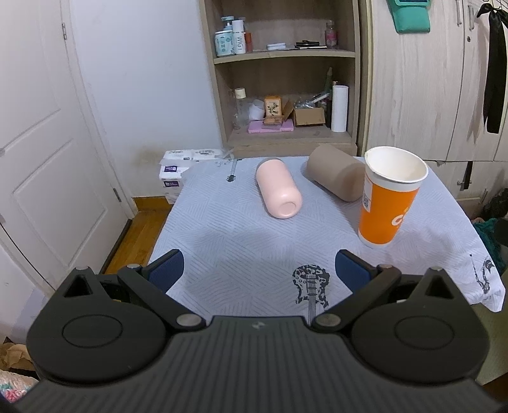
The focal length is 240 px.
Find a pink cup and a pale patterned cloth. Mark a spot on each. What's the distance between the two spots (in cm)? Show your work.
Pink cup: at (278, 192), depth ~ 37.0 cm
Pale patterned cloth: at (254, 241), depth ~ 36.4 cm
Offset in the image plane ~ 8.5 cm
Depth offset = 37.0 - 36.4 = 0.6 cm
Straight-line distance = sqrt(offset in the image plane**2 + depth offset**2) = sqrt(8.5**2 + 0.6**2) = 8.5 cm
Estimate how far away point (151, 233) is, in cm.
142.5
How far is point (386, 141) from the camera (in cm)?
72.1
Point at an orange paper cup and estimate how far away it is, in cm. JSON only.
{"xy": [386, 197], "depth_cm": 25.7}
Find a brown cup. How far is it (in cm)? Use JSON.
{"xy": [337, 178], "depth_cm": 39.1}
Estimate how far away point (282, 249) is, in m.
0.347
